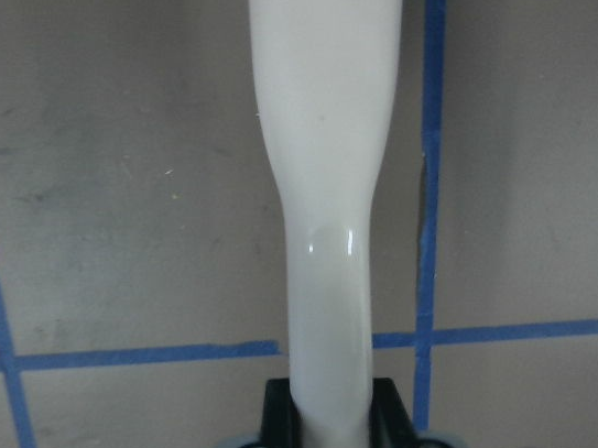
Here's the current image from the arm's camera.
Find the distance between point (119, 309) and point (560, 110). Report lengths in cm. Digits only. 25.5
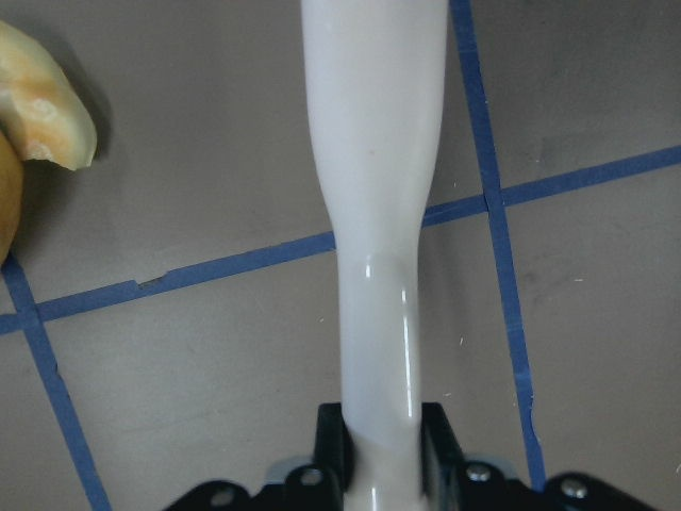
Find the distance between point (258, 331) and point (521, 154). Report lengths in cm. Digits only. 16.7
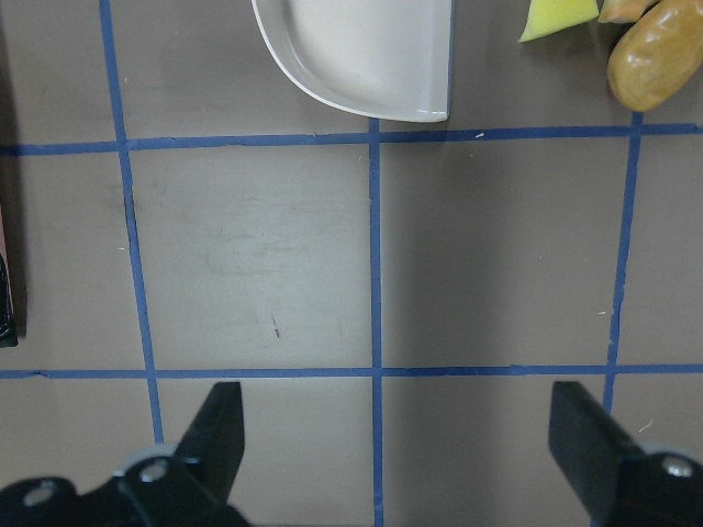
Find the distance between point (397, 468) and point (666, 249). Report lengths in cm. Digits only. 35.4
